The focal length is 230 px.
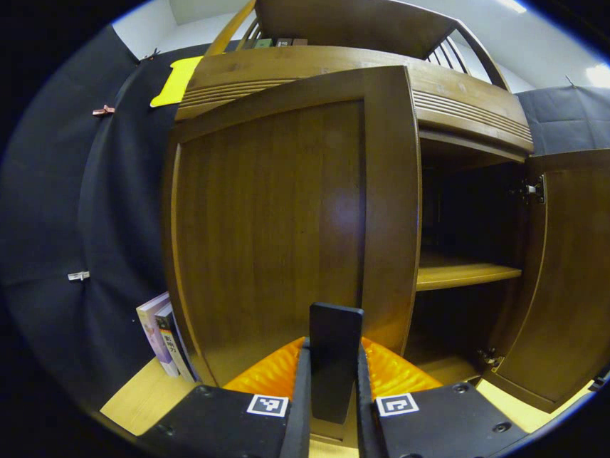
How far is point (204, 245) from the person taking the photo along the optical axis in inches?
8.53

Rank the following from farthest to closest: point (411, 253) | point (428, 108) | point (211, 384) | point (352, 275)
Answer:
point (211, 384)
point (428, 108)
point (352, 275)
point (411, 253)

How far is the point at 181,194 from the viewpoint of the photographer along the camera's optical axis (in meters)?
0.228

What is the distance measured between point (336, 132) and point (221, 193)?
11.9cm

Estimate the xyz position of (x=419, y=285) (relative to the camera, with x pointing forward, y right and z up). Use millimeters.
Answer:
(260, 147, -83)

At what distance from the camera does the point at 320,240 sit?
0.161m

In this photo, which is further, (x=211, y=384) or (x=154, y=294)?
(x=154, y=294)

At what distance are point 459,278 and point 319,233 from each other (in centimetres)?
23.9

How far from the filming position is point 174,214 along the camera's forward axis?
235mm

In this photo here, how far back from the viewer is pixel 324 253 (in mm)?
161

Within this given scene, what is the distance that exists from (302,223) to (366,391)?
12.9 centimetres

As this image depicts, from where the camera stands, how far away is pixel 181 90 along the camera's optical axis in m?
0.621

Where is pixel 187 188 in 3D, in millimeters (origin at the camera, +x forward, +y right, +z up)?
(223, -130, 50)

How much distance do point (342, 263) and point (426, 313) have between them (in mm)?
618

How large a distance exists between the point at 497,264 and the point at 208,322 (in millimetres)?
473

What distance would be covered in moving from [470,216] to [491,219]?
81 millimetres

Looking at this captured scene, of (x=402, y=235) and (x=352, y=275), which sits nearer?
(x=402, y=235)

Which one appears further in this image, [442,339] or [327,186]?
[442,339]

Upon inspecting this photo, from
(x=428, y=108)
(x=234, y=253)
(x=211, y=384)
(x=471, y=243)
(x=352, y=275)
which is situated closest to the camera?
(x=352, y=275)

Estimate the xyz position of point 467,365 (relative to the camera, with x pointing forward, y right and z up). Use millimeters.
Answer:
(328, 358, -356)

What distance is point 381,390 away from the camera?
71mm

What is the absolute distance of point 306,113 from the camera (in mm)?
155

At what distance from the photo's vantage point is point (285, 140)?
165 millimetres
